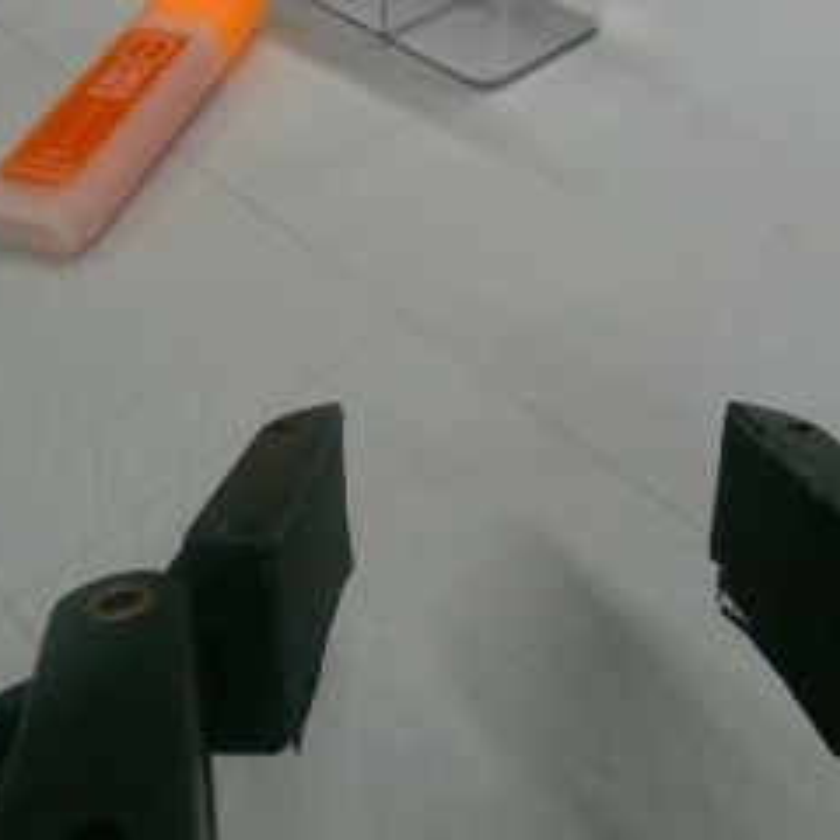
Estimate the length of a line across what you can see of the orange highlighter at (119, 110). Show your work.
Actual size: about 2.6 cm
Endpoints: (83, 77), (163, 150)
Size in the image = sqrt((163 - 83)^2 + (150 - 77)^2) = 108 px
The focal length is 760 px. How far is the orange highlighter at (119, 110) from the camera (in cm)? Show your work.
Depth = focal length * actual size / size in the image = 760 * 2.6 / 108 = 18.3 cm
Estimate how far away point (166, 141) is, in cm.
19.5
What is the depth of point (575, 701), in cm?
12.0
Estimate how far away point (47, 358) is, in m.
0.158
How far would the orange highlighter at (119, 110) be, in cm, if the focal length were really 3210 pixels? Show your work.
Depth = focal length * actual size / size in the image = 3210 * 2.6 / 108 = 77.3 cm
